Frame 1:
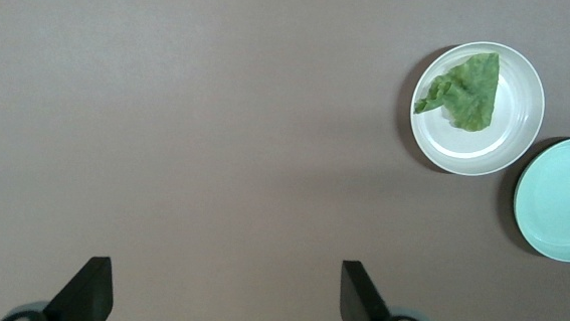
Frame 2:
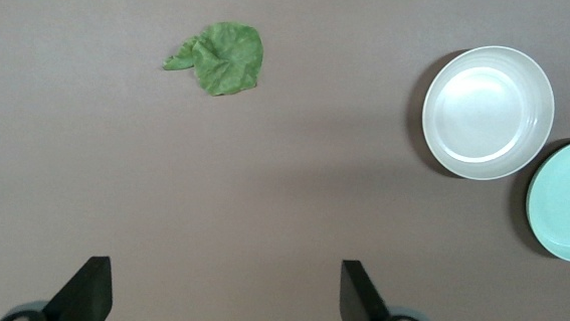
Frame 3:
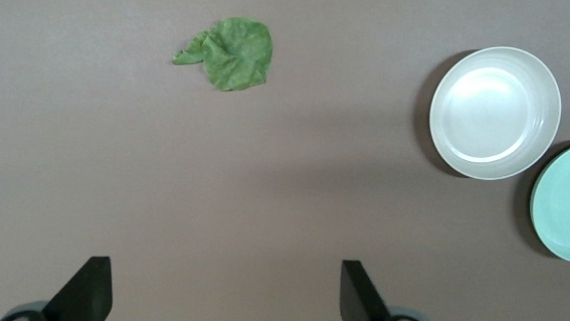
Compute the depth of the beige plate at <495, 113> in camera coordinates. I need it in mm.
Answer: That's 588 mm.
